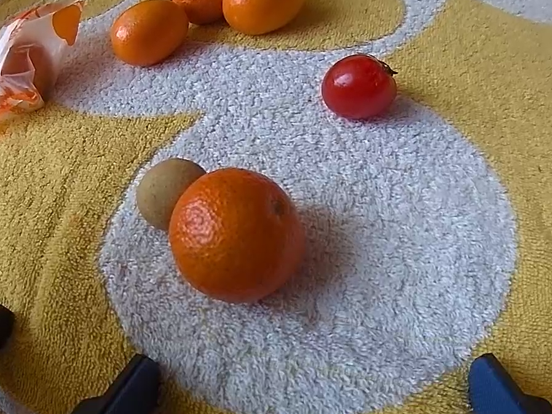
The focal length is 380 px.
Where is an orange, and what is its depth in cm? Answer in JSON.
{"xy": [234, 231], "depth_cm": 9.5}
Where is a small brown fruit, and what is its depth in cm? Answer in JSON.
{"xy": [162, 184], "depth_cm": 11.7}
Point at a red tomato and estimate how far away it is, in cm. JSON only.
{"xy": [357, 87], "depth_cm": 13.5}
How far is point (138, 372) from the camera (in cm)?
9.7
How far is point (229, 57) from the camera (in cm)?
17.3
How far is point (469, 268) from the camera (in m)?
0.122
